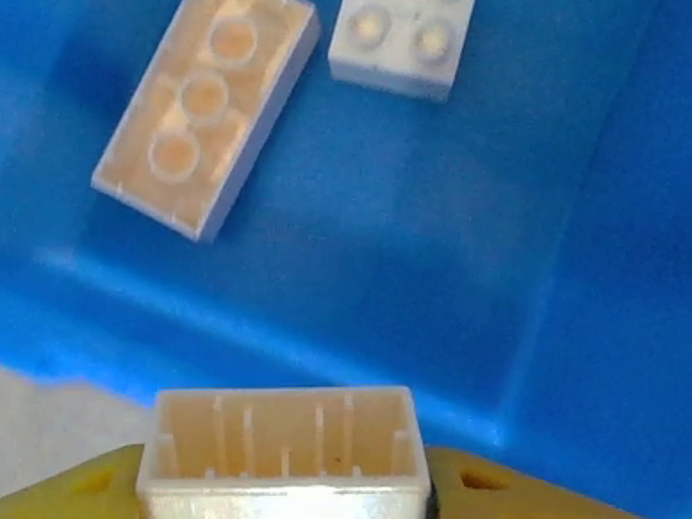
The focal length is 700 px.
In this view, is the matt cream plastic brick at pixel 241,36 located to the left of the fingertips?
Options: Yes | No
Yes
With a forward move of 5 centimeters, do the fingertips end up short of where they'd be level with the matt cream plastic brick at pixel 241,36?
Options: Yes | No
Yes
